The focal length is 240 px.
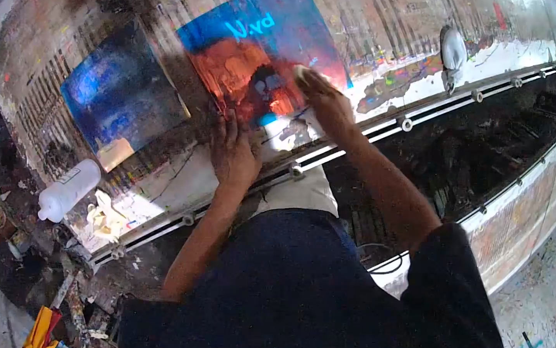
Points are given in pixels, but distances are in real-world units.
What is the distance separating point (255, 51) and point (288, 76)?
90mm

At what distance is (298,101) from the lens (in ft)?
1.703

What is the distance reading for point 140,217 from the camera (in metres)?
0.603

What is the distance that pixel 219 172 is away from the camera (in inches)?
18.15

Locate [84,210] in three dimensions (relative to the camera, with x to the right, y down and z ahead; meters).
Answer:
(-0.621, 0.096, 0.569)

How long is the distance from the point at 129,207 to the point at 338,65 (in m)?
0.664

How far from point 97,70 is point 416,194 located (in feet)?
2.403

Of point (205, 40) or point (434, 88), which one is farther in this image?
point (434, 88)

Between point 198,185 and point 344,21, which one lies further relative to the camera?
point 198,185

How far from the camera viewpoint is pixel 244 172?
456mm

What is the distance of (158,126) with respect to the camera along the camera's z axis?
0.510 metres

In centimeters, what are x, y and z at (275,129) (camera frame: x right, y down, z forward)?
(-0.6, -10.3, 54.4)

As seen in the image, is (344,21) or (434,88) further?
(434,88)

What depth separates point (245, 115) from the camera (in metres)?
0.516

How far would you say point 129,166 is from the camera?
0.540 m

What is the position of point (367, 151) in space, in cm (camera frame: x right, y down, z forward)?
(16.6, -4.5, 42.2)

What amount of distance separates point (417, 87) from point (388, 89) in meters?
0.099

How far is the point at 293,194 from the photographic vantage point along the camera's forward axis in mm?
526

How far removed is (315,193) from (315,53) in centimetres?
31.2

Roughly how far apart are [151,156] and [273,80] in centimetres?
34.5

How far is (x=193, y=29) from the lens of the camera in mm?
429
